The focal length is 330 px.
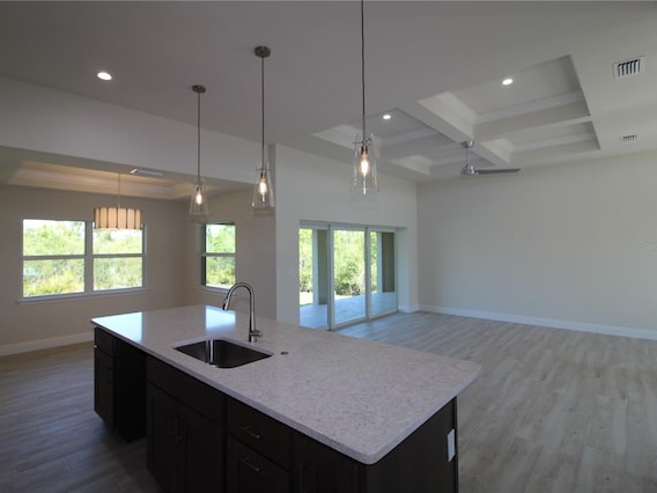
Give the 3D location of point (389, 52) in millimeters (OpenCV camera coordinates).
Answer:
(462, -1492, 2599)

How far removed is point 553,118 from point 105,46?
4616mm

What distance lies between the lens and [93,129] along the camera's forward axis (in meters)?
3.23

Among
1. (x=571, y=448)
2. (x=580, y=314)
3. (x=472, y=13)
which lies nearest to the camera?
(x=472, y=13)

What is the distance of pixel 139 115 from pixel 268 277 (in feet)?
8.33

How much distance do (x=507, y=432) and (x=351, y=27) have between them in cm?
332

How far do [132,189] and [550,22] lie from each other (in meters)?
6.03

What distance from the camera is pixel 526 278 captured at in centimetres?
656

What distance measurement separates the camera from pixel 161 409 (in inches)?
77.6

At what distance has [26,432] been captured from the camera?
8.87 ft

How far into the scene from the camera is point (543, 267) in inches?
252

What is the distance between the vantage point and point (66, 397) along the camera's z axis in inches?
131

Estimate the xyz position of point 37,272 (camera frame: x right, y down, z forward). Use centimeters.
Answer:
(-453, 41, 499)

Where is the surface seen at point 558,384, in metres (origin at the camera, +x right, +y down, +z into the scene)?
(2.48, 1.50, 3.75)

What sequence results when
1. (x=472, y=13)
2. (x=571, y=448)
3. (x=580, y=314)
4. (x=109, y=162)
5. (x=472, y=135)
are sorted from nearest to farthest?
(x=472, y=13) < (x=571, y=448) < (x=109, y=162) < (x=472, y=135) < (x=580, y=314)

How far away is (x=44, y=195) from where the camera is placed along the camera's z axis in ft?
16.5

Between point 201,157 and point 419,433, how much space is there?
383 cm

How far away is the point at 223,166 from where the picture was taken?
4.33 m

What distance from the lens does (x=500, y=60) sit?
2.77m

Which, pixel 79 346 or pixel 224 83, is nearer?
pixel 224 83

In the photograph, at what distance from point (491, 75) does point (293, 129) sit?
219 centimetres

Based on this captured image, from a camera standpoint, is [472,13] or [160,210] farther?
[160,210]

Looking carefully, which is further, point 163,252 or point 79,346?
point 163,252
